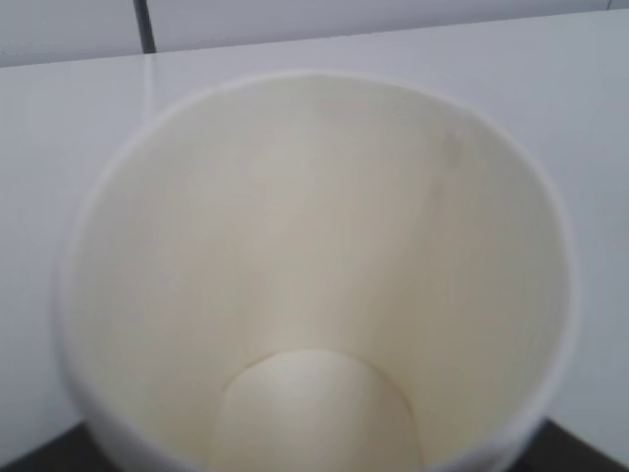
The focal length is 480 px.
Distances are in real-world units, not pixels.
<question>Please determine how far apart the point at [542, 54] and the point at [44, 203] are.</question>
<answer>roughly 12.1 inches</answer>
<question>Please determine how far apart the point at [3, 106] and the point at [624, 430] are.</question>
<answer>roughly 11.3 inches</answer>
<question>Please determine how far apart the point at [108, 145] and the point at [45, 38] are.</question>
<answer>roughly 5.0 inches</answer>
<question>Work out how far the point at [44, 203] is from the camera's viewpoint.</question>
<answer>Roughly 7.5 inches.</answer>
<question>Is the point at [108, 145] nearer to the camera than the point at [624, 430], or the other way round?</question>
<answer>The point at [624, 430], by the look of it.</answer>
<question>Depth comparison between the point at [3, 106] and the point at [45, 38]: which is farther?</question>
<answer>Probably the point at [45, 38].</answer>
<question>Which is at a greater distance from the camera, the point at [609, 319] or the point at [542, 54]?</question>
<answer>The point at [542, 54].</answer>
